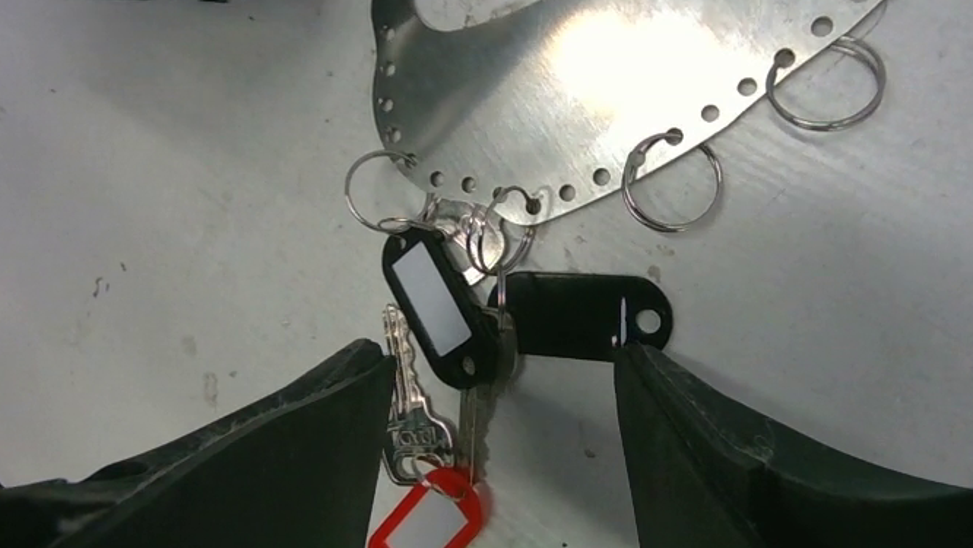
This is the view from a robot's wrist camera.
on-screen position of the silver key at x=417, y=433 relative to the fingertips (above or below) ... below
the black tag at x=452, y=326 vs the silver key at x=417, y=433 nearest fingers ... the black tag
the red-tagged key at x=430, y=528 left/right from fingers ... left by 2.2cm
